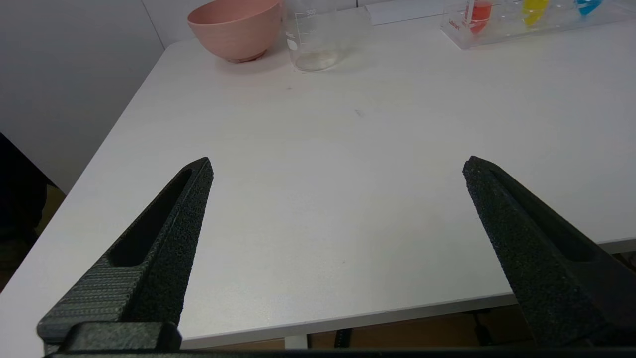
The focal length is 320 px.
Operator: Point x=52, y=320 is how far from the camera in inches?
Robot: About 2.4 in
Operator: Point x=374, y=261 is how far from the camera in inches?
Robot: About 9.3 in
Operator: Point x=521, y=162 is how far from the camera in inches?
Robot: About 11.1 in
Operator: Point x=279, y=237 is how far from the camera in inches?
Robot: About 10.5 in
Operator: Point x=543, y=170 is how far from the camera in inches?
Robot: About 10.7 in
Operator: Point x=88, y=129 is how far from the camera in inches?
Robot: About 29.6 in
